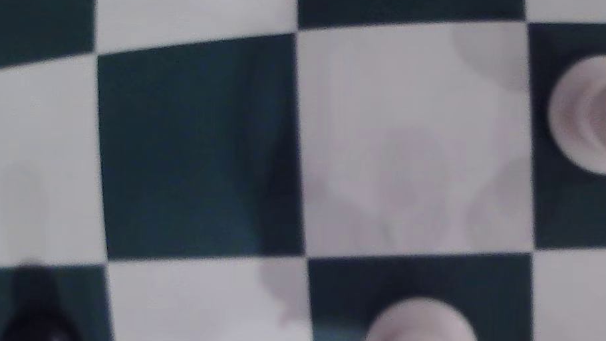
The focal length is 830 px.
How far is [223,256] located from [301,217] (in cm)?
1.6

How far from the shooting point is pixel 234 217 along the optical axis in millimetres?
140

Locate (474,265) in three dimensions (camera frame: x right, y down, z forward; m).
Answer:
(0.028, 0.016, 0.133)

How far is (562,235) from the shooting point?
0.426 feet

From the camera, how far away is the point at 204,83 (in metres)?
0.139

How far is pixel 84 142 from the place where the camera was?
14.5 centimetres

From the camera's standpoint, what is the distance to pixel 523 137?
0.130 meters

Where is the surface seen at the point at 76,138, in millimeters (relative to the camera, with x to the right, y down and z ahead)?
(-42, -7, 145)

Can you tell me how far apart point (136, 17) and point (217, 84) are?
21 mm

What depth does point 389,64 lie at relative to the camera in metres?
0.133

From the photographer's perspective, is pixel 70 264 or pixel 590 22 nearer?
pixel 590 22

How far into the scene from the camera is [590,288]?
0.425 feet

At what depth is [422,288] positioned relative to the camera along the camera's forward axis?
0.135m

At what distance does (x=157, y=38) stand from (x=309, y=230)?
0.044 m

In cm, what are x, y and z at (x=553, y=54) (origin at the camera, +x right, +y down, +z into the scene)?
(4.0, -1.9, 12.8)

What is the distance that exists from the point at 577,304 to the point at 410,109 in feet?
0.140

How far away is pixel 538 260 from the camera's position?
5.15 inches

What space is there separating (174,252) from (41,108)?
3.9cm

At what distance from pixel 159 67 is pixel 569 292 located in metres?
0.080
